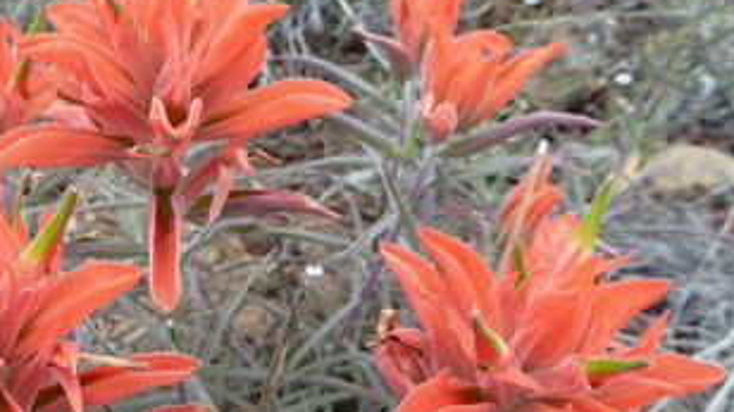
please estimate depth for the yellow-green bract tip seen at (51, 232)
A. 41.8 cm B. 9.9 cm C. 20.3 cm
C
